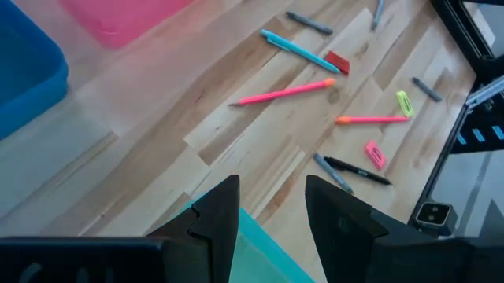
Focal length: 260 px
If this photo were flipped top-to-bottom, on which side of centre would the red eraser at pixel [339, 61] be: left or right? Right.
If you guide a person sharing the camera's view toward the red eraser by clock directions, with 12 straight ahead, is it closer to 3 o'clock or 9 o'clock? 3 o'clock.
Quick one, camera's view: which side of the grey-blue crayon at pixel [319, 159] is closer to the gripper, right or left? Left.
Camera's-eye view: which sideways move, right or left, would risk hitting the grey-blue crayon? Right.
